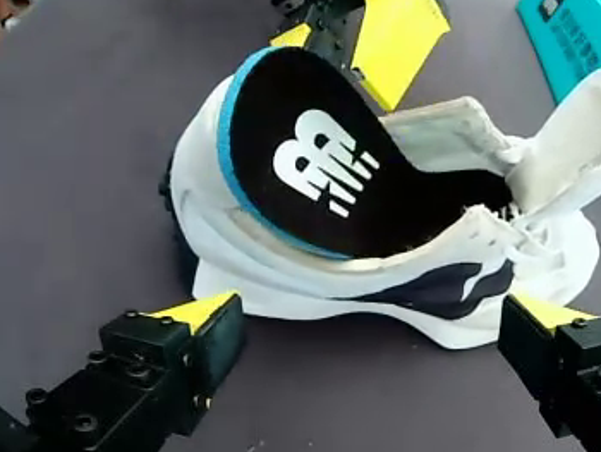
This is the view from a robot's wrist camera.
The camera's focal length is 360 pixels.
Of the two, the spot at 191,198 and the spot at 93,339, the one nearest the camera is the spot at 191,198.
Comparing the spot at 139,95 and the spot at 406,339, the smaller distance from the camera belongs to the spot at 406,339.
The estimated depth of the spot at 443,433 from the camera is 7.4 in.
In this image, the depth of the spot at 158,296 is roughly 7.8 in.
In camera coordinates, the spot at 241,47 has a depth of 11.4 in.
